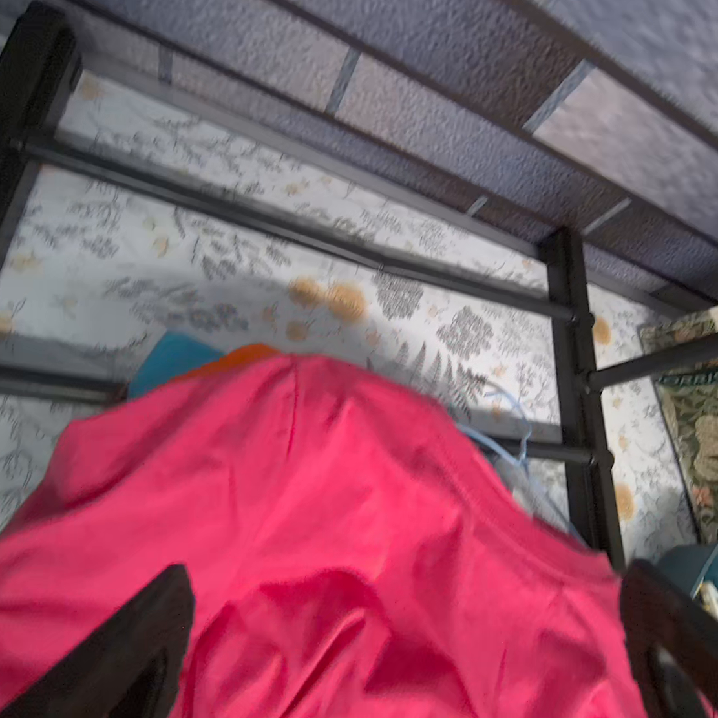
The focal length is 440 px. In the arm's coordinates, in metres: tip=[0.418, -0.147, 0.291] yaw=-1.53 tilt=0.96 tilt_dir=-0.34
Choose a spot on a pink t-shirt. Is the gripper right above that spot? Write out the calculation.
Pink t-shirt: at (312, 519)
Spot straight below the gripper: (253, 550)
Error right in the picture ≈ 0.032 m
Error up in the picture ≈ 0.015 m
Picture right, in the arm's axes = (cos(yaw), sin(yaw)) = (cos(-1.53), sin(-1.53)) = (0.041, -0.999)
Picture up, in the arm's axes = (-sin(yaw), cos(yaw)) = (0.999, 0.041)
Move = error right * picture right + error up * picture up = 0.032 * (0.041, -0.999) + 0.015 * (0.999, 0.041) = (0.016, -0.031) m
Target = tip + move = (0.418, -0.147) + (0.016, -0.031) = (0.434, -0.178) m
Length of the move = sqrt(0.016^2 + (-0.031)^2) = 0.035 m
Lined up (within 0.02 m)? 0.035 >= 0.02, so no
